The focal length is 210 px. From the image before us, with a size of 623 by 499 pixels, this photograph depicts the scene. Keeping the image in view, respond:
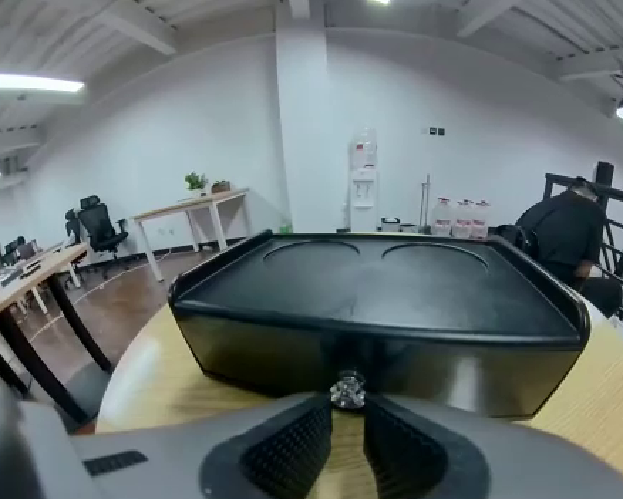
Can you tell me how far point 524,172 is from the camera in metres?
2.18

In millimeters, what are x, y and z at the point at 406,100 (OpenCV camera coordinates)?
(1035, -1811, 2202)

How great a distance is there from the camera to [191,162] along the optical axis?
2.67m

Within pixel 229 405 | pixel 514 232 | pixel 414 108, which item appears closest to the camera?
pixel 229 405

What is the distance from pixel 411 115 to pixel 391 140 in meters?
0.39

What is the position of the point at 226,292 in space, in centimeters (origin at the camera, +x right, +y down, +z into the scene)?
(-5.5, 2.6, 13.3)

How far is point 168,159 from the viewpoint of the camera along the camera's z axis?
2659 mm

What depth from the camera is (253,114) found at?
2437mm

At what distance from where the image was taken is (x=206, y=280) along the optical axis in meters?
0.14

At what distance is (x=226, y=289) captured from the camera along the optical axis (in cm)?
13.4

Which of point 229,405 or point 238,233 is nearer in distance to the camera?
point 229,405

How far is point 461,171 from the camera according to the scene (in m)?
2.37

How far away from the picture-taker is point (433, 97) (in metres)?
2.14

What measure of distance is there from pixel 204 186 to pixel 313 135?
139.2cm

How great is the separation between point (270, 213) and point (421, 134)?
2120 millimetres

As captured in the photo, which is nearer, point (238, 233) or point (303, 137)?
point (303, 137)

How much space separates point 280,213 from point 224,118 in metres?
1.39
